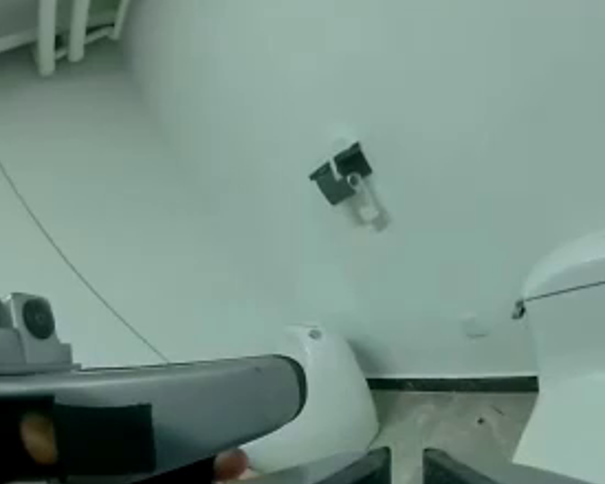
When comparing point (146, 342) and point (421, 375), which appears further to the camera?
point (146, 342)

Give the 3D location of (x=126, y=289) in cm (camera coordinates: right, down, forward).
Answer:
(-88.0, 21.1, 164.5)

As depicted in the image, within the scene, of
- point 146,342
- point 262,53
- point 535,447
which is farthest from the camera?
point 146,342

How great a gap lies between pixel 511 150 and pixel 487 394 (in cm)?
98.5

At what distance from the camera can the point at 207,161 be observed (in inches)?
70.28

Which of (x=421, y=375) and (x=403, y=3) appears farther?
(x=421, y=375)

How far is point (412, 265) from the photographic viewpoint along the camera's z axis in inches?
44.39

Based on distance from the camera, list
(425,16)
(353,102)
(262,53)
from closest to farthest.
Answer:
(425,16) < (353,102) < (262,53)

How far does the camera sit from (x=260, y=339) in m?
1.854

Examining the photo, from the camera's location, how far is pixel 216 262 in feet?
6.139

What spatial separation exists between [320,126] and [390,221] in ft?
1.340

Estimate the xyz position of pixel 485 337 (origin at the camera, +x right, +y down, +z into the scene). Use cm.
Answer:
(64.0, 33.7, 102.1)

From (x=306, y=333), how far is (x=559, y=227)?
1015mm

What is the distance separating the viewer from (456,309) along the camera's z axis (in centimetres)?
106.9

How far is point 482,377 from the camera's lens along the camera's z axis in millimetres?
1101

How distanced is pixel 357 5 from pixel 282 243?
3.466 feet

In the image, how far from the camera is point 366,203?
1100 millimetres

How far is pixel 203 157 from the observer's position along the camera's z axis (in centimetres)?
180.2

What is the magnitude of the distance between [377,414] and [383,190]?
110.9 cm

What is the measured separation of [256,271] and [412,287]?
1037mm

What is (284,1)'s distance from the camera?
40.72 inches

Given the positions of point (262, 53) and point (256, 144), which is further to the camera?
point (256, 144)

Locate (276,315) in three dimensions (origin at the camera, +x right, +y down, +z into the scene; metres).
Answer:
(-0.166, 0.433, 1.989)
